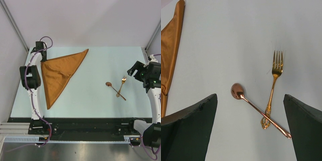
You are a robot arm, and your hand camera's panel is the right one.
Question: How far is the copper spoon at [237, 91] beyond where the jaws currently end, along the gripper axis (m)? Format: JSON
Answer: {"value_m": 0.135}

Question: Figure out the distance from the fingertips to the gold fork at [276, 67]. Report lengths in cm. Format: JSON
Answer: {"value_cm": 20.3}

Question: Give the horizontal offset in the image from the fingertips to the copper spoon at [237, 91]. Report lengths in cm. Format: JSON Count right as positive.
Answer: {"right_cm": -3.9}

